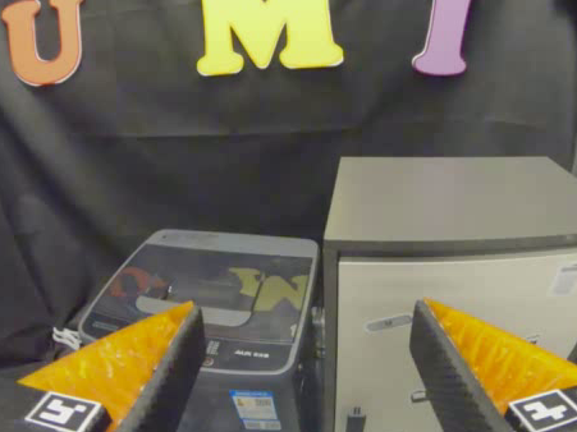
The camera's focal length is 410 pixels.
real distance the surface at x=58, y=380 to the surface at x=18, y=105: 48.6 centimeters
which nearer the surface at x=253, y=49 or the surface at x=41, y=321: The surface at x=253, y=49
range to the surface at x=246, y=125: 40.5 centimeters
depth excess of the surface at x=18, y=105 over the surface at x=58, y=380: 33.7 centimeters
camera-to-surface at x=10, y=240 distance: 55.2 centimeters
the surface at x=123, y=237 depth (from camera): 50.5 centimeters
